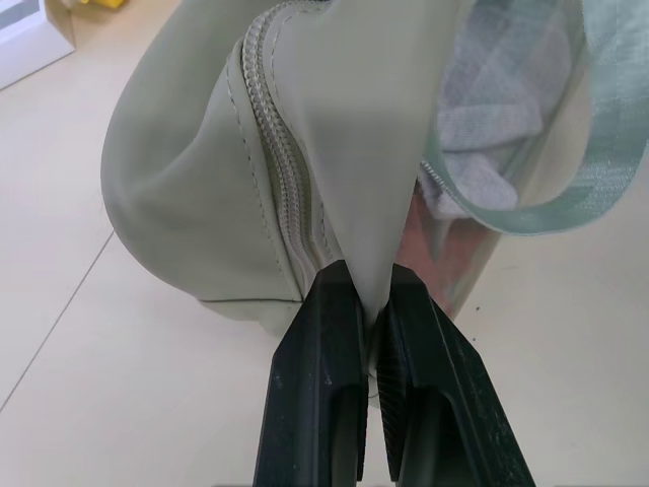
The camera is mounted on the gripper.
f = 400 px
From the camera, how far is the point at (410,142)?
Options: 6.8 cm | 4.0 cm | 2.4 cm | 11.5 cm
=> 6.8 cm
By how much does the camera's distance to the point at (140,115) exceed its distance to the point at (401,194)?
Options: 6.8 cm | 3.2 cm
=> 3.2 cm
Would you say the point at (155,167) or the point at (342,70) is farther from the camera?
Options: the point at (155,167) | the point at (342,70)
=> the point at (155,167)
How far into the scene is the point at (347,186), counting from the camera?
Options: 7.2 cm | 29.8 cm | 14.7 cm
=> 7.2 cm
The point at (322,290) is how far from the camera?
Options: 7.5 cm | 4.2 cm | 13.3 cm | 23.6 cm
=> 7.5 cm
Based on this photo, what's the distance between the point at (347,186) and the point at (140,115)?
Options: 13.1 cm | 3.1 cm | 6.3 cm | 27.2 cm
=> 6.3 cm
